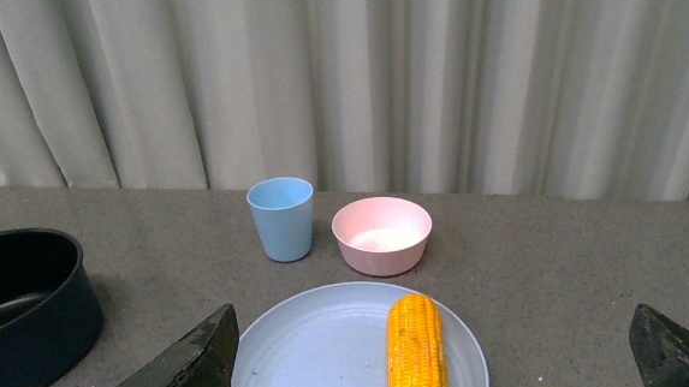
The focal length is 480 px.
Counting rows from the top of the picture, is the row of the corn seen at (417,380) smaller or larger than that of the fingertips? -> larger
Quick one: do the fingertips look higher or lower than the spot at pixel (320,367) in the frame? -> higher
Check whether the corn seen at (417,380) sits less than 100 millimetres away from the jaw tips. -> no
